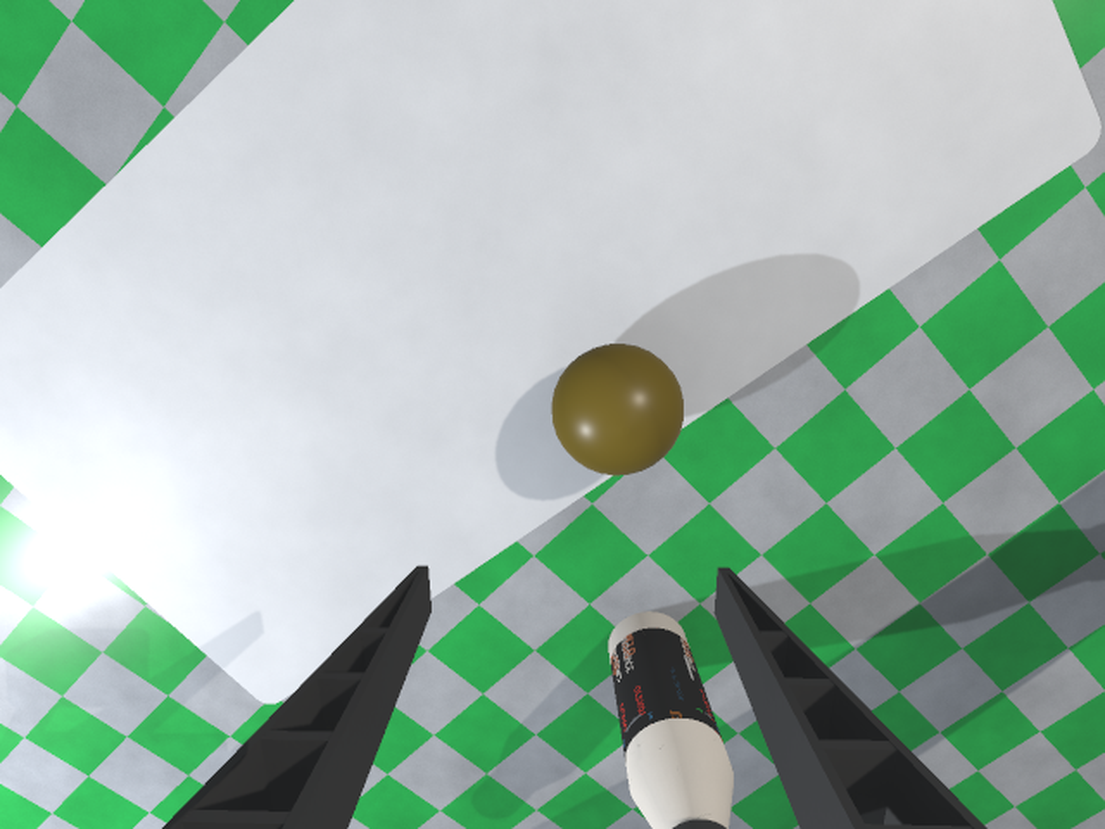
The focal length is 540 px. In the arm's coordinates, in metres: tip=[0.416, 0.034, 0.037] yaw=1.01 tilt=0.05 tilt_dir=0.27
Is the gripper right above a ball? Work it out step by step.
Ball: pixel (617, 410)
Going straight down, the gripper lands at: (560, 431)
Offset right in the image: about 0.024 m
Offset up in the image: about 0.015 m
Image right, in the arm's axes = (cos(yaw), sin(yaw)) = (cos(1.01), sin(1.01)) = (0.532, 0.847)
Image up, in the arm's axes = (-sin(yaw), cos(yaw)) = (-0.847, 0.532)
Move = offset right * image right + offset up * image up = 0.024 * (0.532, 0.847) + 0.015 * (-0.847, 0.532) = (0.000, 0.028) m
New position = tip + move = (0.416, 0.034) + (0.000, 0.028) = (0.416, 0.062) m
Distance to move = sqrt(0.000^2 + 0.028^2) = 0.028 m
Lined up (within 0.02 m)? 0.028 >= 0.02, so no
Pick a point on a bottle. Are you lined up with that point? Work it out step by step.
Bottle: pixel (669, 727)
Going straight down, the gripper lands at: (560, 431)
Offset right in the image: about 0.049 m
Offset up in the image: about -0.136 m
Image right, in the arm's axes = (cos(yaw), sin(yaw)) = (cos(1.01), sin(1.01)) = (0.532, 0.847)
Image up, in the arm's axes = (-sin(yaw), cos(yaw)) = (-0.847, 0.532)
Move = offset right * image right + offset up * image up = 0.049 * (0.532, 0.847) + (-0.136) * (-0.847, 0.532) = (0.141, -0.031) m
New position = tip + move = (0.416, 0.034) + (0.141, -0.031) = (0.557, 0.003) m
Distance to move = sqrt(0.141^2 + (-0.031)^2) = 0.144 m
Lined up (within 0.02 m)? 0.144 >= 0.02, so no
